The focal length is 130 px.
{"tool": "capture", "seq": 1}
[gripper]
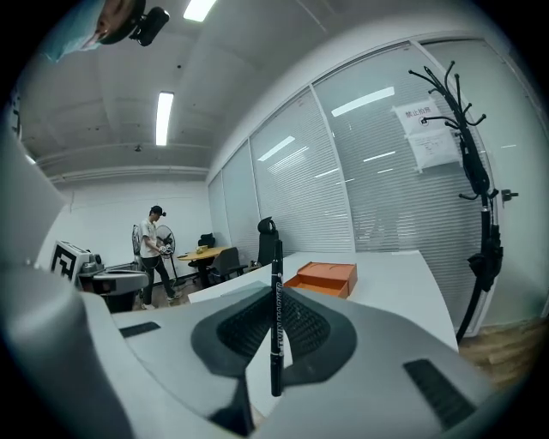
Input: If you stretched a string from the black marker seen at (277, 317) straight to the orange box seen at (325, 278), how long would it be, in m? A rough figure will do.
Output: Around 0.5 m.
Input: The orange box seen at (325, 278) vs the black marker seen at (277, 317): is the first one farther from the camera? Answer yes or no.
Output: Yes.
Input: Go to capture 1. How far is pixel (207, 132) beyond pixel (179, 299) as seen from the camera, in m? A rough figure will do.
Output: Around 1.0 m.
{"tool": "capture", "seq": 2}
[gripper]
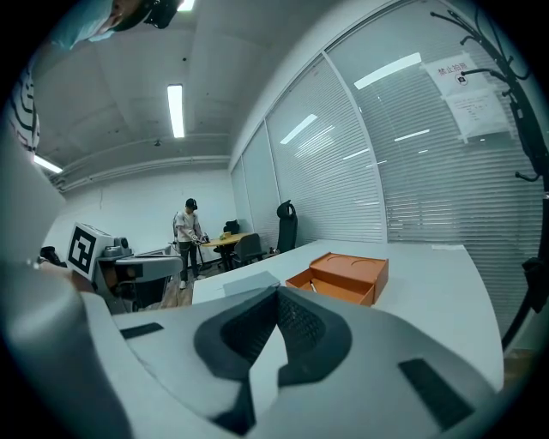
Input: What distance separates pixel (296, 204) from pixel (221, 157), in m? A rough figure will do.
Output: Around 2.8 m.
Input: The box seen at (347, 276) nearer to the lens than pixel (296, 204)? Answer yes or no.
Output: Yes.
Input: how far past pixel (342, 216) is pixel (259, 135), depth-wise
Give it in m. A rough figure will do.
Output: Around 0.8 m.
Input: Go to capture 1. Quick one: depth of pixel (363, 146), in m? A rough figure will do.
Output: Around 0.8 m.
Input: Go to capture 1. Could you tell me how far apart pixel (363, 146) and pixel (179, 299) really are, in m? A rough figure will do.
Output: Around 3.3 m.
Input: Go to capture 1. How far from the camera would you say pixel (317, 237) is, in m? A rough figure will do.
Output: Around 1.2 m.
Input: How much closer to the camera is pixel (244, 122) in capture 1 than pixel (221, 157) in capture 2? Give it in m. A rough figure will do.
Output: 1.3 m.
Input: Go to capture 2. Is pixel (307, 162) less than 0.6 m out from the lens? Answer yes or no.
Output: No.
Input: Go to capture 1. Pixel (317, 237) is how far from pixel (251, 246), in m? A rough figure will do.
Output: Around 1.2 m.
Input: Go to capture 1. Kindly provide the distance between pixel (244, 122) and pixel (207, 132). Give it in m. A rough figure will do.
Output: Around 1.8 m.
